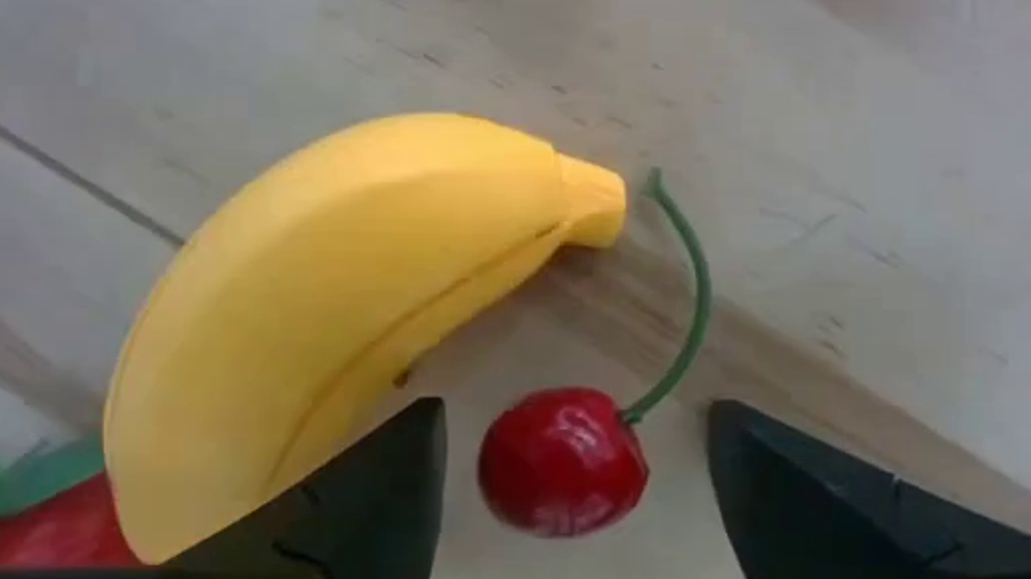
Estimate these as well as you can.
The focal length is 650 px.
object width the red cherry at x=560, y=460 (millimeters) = 24
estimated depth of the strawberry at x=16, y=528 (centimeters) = 10.3
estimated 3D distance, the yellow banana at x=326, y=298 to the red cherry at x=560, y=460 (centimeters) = 3.8
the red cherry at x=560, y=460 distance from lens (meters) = 0.091
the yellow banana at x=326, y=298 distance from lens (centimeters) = 8.0
